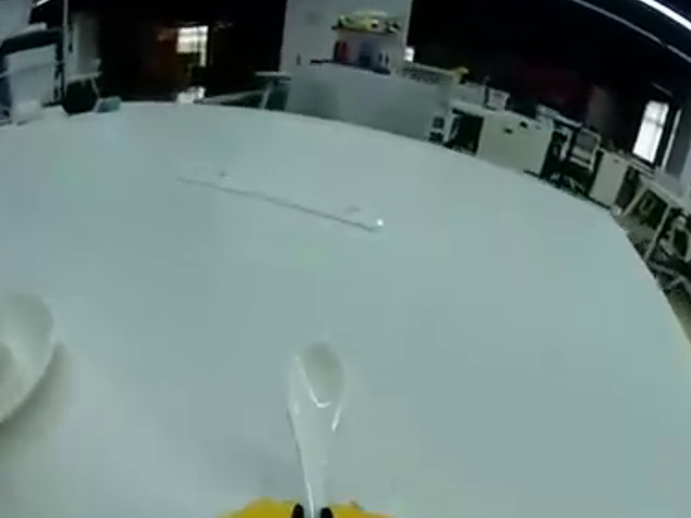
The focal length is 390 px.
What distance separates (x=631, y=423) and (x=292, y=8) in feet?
19.74

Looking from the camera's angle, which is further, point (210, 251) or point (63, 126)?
point (63, 126)

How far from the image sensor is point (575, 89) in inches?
167.12

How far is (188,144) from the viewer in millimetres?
677

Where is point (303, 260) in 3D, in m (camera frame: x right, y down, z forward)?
(-0.038, 0.001, 0.354)

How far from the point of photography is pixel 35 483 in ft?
0.42

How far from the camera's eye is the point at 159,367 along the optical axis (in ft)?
0.71

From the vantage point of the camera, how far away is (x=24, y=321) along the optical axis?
21.2 cm

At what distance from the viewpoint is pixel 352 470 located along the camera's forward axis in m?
0.18

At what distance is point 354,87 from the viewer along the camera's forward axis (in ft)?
3.61

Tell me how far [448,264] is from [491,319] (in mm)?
89

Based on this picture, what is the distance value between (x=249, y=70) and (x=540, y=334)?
584.1cm

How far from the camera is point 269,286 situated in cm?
31.0

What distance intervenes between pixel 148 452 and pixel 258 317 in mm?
129

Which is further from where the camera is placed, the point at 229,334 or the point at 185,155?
the point at 185,155

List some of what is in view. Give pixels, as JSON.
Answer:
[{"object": "spoon", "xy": [312, 402]}]

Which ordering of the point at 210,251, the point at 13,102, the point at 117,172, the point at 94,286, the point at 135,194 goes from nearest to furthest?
the point at 94,286
the point at 210,251
the point at 135,194
the point at 117,172
the point at 13,102

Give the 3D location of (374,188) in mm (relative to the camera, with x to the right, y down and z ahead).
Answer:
(43, -102, 558)
